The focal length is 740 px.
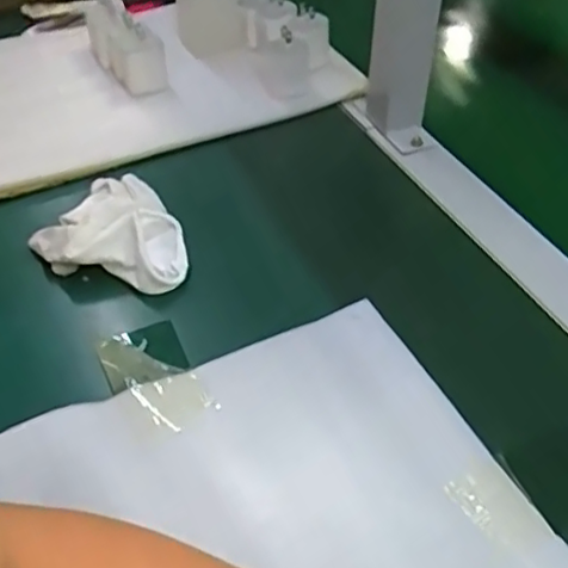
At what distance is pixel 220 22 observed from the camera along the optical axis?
774 millimetres

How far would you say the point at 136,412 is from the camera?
1.475 ft

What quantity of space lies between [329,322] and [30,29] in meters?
0.537

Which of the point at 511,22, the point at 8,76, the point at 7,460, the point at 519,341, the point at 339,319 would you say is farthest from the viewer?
the point at 511,22

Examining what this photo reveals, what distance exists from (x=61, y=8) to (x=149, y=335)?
0.517 meters

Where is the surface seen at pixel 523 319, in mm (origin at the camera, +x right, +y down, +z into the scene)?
(204, 30, 627)

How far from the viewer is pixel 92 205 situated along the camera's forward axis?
560 mm

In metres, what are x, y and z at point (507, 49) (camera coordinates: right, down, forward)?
(0.431, -0.452, 1.410)

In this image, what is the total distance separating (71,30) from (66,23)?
0.73 inches

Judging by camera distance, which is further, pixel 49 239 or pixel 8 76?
pixel 8 76

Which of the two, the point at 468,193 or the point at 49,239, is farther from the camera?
the point at 468,193

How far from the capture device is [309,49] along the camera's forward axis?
0.720 metres

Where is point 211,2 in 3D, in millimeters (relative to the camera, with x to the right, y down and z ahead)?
(-77, -298, 778)

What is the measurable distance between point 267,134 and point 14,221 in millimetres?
235

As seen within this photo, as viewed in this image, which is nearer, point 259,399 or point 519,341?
point 259,399

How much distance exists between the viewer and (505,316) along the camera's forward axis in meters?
0.622

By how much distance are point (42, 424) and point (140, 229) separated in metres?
0.169

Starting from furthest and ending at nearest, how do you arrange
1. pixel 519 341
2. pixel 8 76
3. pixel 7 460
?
pixel 8 76, pixel 519 341, pixel 7 460

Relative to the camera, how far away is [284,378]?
470mm

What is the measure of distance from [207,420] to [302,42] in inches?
16.46

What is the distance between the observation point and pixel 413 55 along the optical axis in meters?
0.657

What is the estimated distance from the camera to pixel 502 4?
4.539 feet

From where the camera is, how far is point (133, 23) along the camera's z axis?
71.3 centimetres
